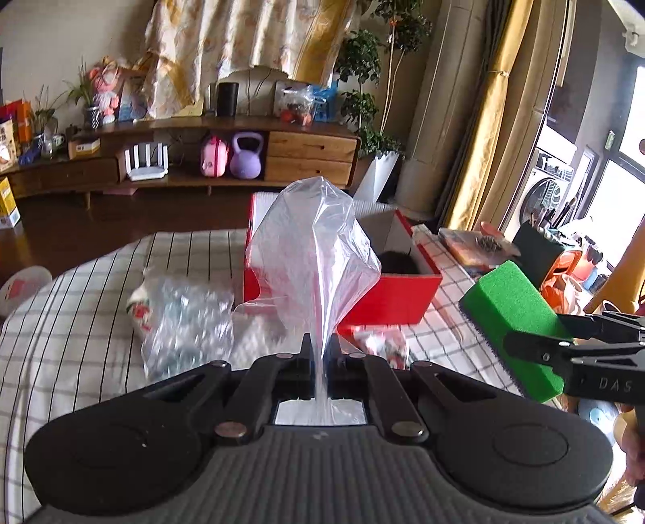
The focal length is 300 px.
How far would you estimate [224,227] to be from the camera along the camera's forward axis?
150.7 cm

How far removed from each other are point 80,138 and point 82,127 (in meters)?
0.194

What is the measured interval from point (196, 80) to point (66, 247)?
3.680 feet

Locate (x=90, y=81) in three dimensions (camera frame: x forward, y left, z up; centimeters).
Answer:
(112.3, 133.9, 110.1)

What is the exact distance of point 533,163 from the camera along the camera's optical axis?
1.481 m

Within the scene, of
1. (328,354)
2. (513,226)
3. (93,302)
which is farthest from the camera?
(513,226)

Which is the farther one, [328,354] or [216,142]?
[216,142]

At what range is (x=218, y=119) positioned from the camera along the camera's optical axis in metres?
1.489

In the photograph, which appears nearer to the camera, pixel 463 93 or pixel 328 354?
pixel 328 354

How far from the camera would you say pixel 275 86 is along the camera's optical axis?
62.50 inches

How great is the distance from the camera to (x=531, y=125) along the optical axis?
1300 mm

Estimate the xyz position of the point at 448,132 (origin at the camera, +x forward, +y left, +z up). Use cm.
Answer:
(156.7, -77.9, 81.8)

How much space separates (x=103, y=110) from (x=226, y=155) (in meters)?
0.858

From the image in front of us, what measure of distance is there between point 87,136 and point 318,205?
1.758 meters

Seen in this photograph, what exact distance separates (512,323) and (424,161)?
1.780 meters

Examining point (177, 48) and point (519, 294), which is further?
point (177, 48)

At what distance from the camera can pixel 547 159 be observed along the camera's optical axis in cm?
152.7

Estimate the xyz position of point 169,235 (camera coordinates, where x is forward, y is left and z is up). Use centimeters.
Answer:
(54.4, 29.5, 6.5)

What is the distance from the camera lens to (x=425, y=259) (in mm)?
454

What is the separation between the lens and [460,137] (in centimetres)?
158.1

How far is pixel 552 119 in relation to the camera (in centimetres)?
125.5

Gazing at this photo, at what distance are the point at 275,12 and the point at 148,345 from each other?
1.735 meters

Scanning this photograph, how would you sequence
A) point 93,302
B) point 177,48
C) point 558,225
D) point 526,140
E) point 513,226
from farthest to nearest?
point 513,226, point 526,140, point 177,48, point 558,225, point 93,302
